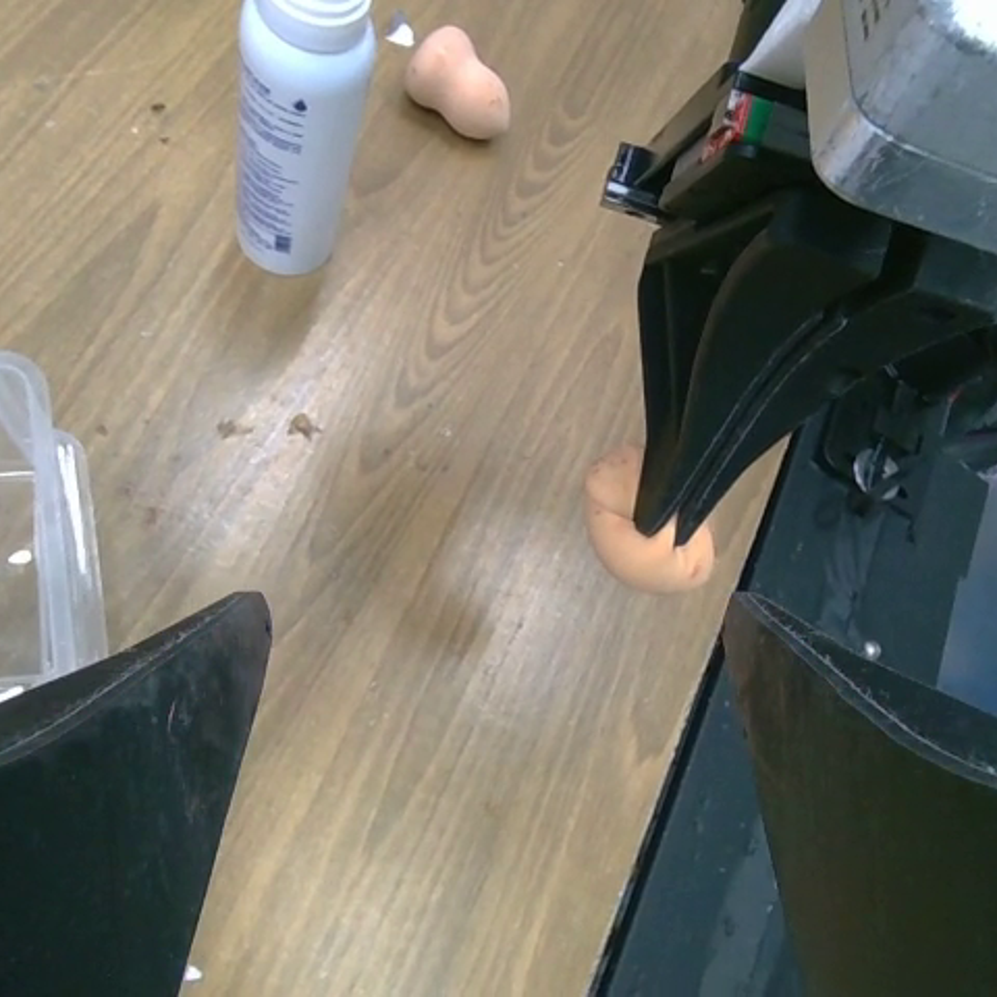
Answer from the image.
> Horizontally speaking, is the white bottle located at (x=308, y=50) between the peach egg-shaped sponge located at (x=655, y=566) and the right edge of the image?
no
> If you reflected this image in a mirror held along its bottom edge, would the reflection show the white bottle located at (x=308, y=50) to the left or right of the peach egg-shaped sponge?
left
